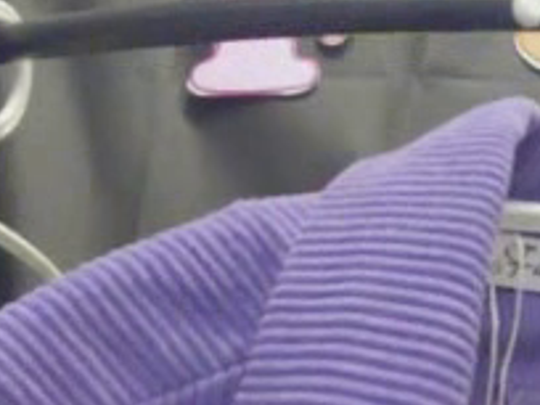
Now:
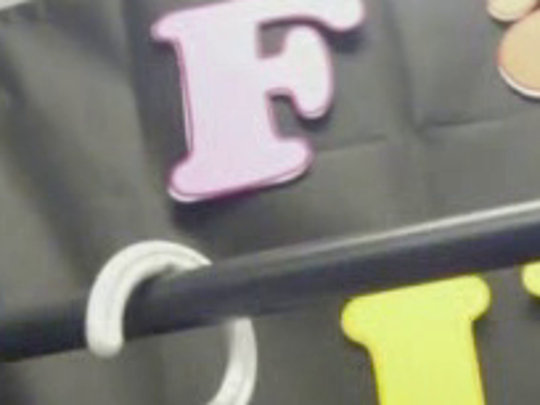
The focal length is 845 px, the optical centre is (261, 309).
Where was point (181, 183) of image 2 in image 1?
[199, 79]
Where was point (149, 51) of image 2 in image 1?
out of view
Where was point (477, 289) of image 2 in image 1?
hidden
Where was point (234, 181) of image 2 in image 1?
[245, 85]
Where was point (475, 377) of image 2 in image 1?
hidden
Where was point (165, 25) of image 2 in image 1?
out of view
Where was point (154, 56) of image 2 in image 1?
out of view
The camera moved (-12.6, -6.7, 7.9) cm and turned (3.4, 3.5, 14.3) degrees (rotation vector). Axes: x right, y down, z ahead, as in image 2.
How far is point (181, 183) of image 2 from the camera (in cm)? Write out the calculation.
Same point in image 1: (199, 79)
Lens distortion: too large to triangulate
Estimated depth ~ 99.9 cm
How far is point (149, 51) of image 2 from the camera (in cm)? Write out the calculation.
Same point in image 1: out of view, so can't triangulate
Estimated depth ~ 107.0 cm
